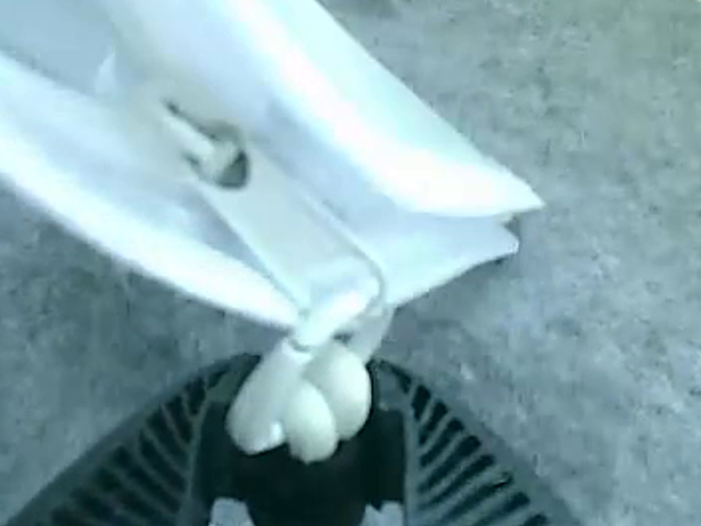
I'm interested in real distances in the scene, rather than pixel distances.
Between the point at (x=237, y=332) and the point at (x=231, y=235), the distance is 12.6 cm.
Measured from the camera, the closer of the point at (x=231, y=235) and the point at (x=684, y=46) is the point at (x=231, y=235).
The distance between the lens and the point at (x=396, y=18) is 32.4 cm.
